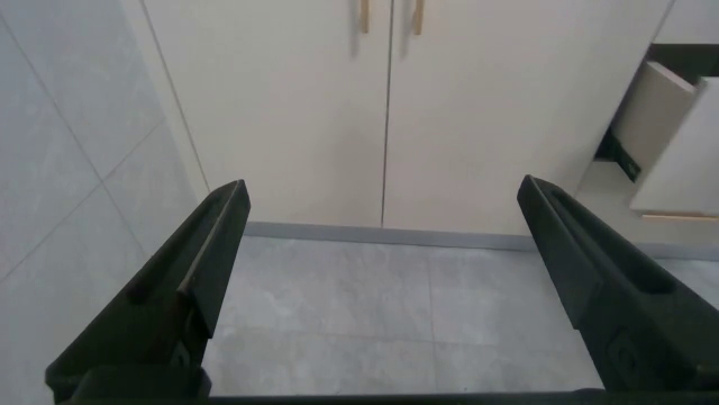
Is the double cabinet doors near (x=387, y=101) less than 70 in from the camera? yes
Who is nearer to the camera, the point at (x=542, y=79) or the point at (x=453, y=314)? Closer: the point at (x=542, y=79)
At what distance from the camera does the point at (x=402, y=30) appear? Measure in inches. It's roughly 23.6 in from the lens.
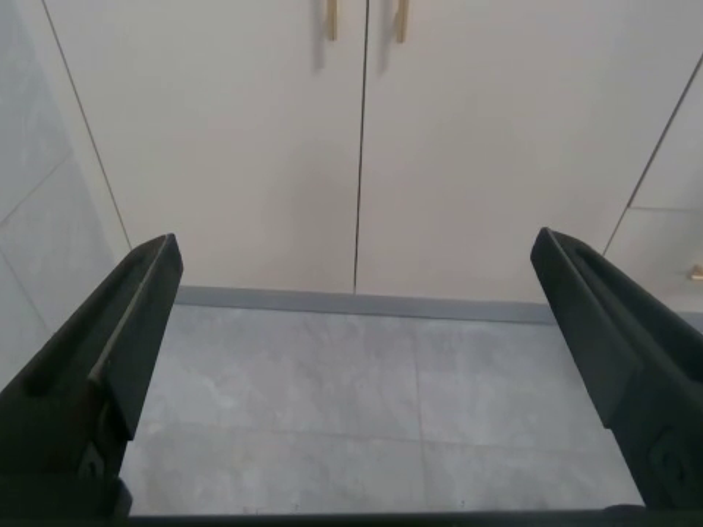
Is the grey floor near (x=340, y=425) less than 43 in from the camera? yes
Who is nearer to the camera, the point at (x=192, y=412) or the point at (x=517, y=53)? Closer: the point at (x=517, y=53)
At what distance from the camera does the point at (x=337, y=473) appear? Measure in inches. It's roughly 31.1 in from the lens.
